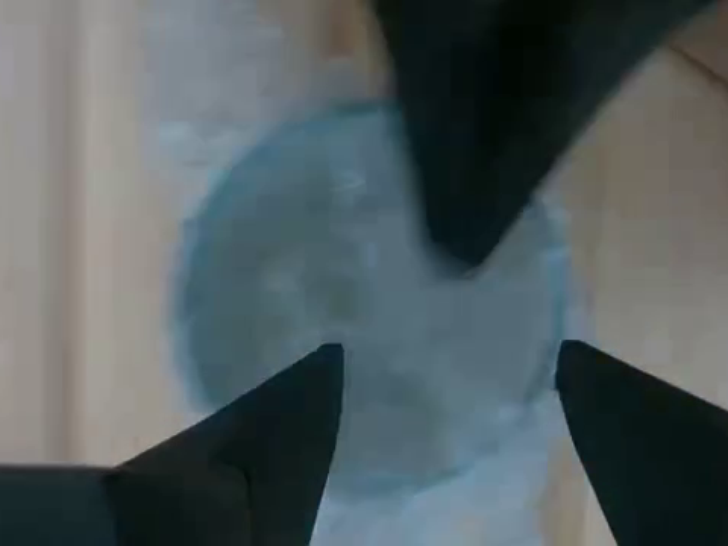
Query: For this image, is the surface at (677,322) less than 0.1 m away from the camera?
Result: no
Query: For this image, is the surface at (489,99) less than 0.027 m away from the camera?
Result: no
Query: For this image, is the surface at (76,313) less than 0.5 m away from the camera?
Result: yes
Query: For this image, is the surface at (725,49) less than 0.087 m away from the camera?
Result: no
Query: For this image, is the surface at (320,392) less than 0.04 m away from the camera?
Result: no
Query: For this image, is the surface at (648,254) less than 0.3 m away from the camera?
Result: yes
